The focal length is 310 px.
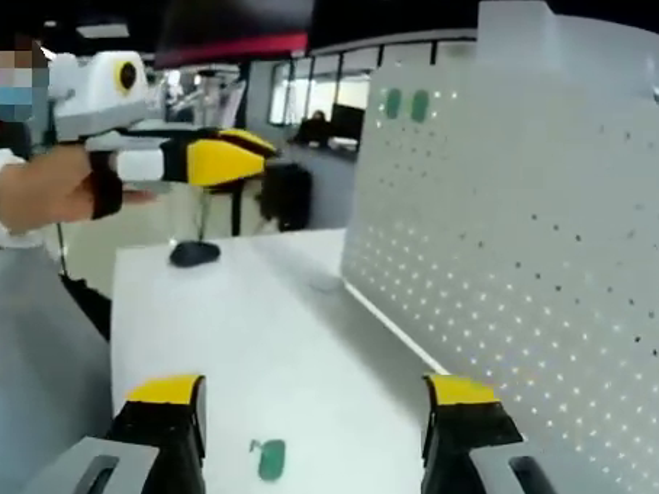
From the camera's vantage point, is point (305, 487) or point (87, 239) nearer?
point (305, 487)

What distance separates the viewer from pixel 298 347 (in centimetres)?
38.3

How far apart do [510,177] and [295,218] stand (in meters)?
2.533

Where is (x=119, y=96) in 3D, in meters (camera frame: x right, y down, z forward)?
(-0.155, -0.111, 0.169)

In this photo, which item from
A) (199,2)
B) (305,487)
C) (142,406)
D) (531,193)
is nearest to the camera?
(142,406)

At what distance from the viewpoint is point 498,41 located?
6.570 ft

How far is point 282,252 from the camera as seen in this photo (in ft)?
2.080

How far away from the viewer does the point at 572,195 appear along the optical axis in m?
0.211

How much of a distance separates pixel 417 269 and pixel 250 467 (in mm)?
306

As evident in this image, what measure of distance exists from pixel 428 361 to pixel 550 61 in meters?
2.749

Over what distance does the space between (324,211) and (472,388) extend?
2519 millimetres

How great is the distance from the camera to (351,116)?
2798mm

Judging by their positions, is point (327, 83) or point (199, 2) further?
point (327, 83)

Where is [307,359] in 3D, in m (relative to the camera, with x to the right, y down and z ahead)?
(-0.027, 0.141, 0.366)

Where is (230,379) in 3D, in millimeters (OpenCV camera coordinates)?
(-110, 151, 311)

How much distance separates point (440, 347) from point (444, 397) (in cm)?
31.4

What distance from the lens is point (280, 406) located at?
0.963 feet

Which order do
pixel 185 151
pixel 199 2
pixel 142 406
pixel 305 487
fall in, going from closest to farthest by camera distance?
1. pixel 142 406
2. pixel 185 151
3. pixel 305 487
4. pixel 199 2

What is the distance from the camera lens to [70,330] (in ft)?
0.799

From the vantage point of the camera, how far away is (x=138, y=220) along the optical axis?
106.38 inches

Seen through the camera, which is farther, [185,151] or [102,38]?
[102,38]

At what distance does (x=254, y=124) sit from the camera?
4.798 metres

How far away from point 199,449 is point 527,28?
122.87 inches
